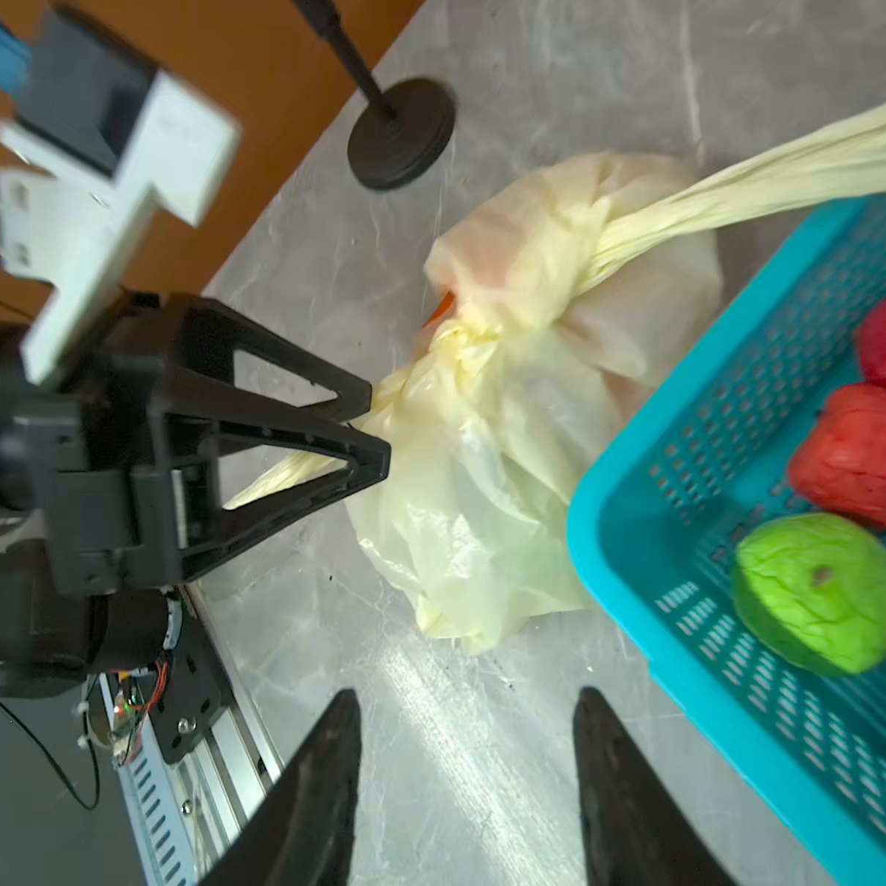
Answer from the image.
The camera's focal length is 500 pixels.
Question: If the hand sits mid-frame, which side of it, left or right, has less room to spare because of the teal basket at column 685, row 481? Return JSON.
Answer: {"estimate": "right"}

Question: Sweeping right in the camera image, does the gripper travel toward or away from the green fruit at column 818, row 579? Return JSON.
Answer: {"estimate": "toward"}

